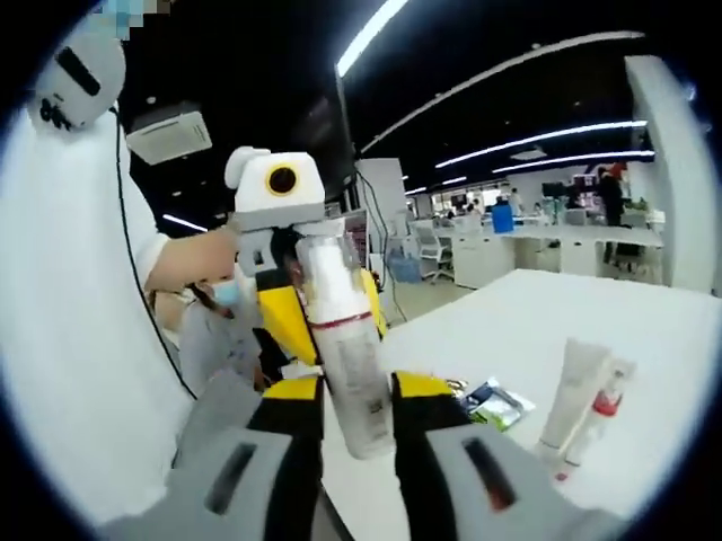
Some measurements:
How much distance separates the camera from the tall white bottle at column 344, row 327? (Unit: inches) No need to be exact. The estimated depth of the tall white bottle at column 344, row 327 from the camera is 4 in.
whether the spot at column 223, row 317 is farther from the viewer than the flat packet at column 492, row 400 Yes
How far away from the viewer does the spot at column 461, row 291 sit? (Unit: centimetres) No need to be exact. From the lens, the spot at column 461, row 291 is about 288 cm away.
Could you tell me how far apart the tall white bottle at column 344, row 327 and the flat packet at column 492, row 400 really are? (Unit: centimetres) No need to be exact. A string stretched from the tall white bottle at column 344, row 327 to the flat packet at column 492, row 400 would measure 38 cm.
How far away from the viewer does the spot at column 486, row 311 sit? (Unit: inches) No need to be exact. Looking through the camera, the spot at column 486, row 311 is about 27 in away.
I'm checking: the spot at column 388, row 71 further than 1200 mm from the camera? Yes
